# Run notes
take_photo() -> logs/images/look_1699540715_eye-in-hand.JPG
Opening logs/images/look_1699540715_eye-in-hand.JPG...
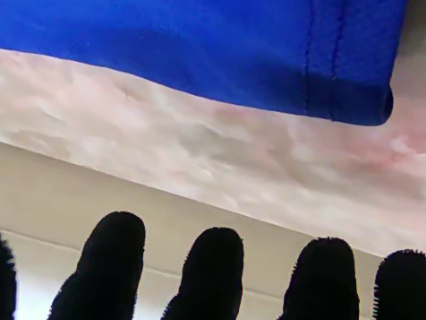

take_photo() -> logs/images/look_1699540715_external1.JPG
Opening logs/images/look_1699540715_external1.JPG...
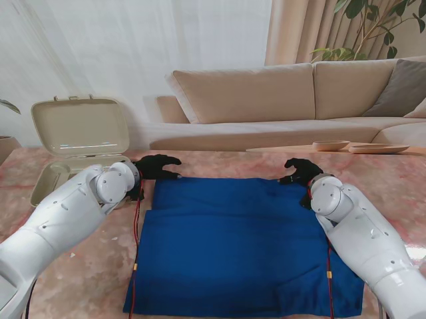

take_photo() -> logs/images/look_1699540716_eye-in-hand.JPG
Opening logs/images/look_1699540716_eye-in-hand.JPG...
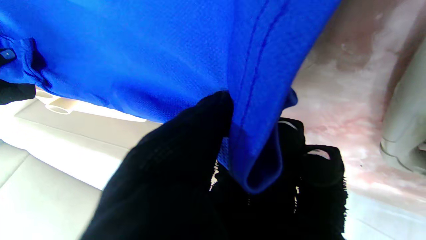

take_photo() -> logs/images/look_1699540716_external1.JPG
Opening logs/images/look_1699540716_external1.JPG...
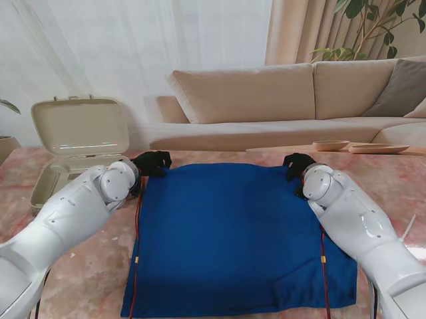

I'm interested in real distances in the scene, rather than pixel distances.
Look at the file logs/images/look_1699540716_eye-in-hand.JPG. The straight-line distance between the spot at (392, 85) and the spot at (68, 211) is 427 millimetres.
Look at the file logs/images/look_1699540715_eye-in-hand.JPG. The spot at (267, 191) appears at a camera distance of 258 millimetres.
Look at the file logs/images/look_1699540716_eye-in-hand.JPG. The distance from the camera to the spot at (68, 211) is 297 millimetres.
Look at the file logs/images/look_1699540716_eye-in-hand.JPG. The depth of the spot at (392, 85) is 93 millimetres.
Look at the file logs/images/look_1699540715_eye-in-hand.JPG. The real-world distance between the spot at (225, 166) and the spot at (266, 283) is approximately 83 millimetres.
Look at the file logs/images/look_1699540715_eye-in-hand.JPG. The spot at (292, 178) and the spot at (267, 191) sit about 23 millimetres from each other.
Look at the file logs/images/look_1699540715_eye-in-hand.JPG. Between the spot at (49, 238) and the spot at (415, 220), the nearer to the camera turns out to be the spot at (415, 220).
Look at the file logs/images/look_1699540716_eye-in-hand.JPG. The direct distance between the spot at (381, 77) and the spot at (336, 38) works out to 32 millimetres.
